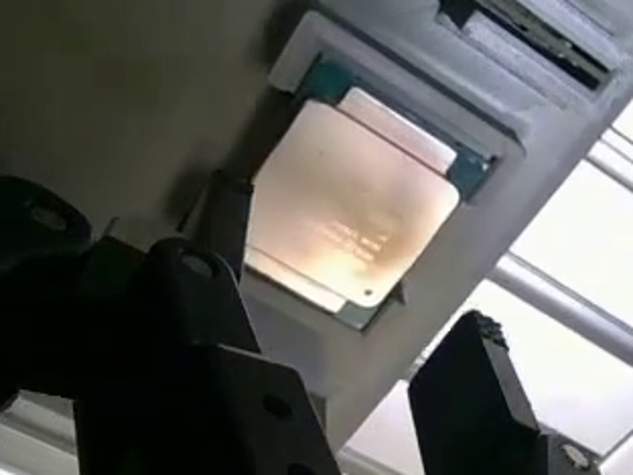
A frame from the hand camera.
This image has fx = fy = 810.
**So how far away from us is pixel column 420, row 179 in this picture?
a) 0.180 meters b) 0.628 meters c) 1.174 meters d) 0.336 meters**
a

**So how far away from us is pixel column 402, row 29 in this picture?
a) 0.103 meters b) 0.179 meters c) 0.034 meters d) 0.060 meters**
b

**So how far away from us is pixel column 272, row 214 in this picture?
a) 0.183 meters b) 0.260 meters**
a

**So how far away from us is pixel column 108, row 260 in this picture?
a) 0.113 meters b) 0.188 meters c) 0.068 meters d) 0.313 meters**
a

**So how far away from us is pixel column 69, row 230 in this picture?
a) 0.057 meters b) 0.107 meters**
b

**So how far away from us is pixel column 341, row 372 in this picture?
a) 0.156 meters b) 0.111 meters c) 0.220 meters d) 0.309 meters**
c

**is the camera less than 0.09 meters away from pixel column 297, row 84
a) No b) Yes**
a

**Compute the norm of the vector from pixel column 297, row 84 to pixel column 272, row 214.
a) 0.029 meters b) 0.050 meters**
a

